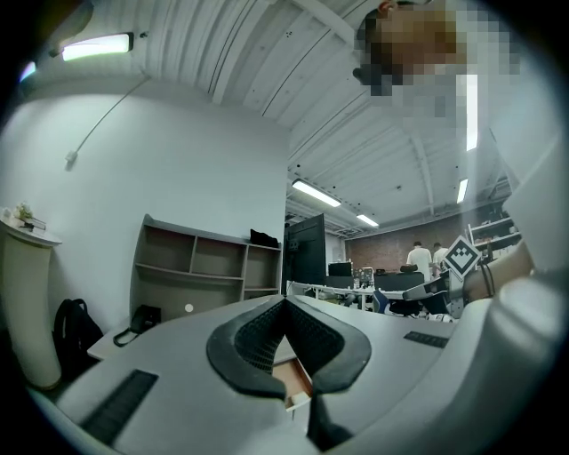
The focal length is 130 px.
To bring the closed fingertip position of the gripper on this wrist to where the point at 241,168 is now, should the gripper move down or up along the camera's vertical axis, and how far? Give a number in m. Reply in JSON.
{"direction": "up", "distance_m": 0.548}

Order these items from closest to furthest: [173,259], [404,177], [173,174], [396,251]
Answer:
[173,259]
[173,174]
[404,177]
[396,251]

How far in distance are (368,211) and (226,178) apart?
4133mm

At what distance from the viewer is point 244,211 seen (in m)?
0.988

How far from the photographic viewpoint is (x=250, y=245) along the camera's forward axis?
0.829 meters

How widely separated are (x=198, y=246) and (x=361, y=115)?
2207mm

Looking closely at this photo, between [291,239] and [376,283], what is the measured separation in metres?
1.721

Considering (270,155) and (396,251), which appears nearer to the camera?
(270,155)

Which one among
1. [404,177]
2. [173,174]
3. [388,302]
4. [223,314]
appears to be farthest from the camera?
[404,177]

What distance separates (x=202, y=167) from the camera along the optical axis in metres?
0.855

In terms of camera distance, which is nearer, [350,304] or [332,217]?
[350,304]

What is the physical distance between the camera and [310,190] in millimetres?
2227

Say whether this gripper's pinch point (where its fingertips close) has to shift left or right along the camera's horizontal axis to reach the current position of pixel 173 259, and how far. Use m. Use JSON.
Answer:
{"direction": "left", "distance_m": 0.666}

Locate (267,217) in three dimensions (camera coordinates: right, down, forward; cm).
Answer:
(-15.7, -7.6, 109.4)

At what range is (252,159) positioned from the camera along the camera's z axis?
1139mm

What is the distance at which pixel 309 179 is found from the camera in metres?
2.646

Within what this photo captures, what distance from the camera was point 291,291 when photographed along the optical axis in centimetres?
394.5

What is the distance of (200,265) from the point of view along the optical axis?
2.408ft

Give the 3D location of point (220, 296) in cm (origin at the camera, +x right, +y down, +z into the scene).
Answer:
(-42.2, 45.4, 75.7)

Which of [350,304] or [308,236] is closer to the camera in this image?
[308,236]

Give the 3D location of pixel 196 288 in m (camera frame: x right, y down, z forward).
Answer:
(-0.549, 0.379, 0.681)

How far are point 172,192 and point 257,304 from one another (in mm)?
991

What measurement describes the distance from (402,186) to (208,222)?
3661 mm

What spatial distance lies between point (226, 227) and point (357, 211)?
3.913 metres

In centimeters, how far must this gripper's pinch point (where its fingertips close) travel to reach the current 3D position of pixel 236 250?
87.0

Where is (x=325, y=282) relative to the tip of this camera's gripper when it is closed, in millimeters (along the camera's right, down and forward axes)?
(359, 464, 1046)

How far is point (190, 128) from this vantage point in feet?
2.754
